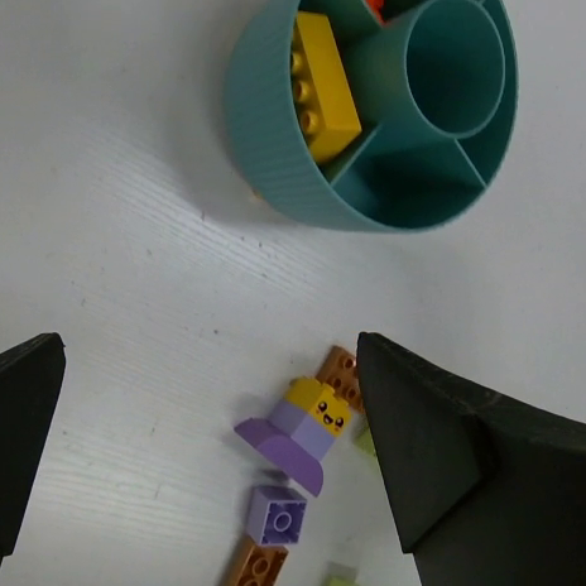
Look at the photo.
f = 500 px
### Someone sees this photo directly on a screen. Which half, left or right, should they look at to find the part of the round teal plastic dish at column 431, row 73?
Right

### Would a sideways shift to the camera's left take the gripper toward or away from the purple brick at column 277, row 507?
Away from

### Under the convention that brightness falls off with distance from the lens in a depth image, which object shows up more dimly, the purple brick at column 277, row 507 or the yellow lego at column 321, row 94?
The purple brick

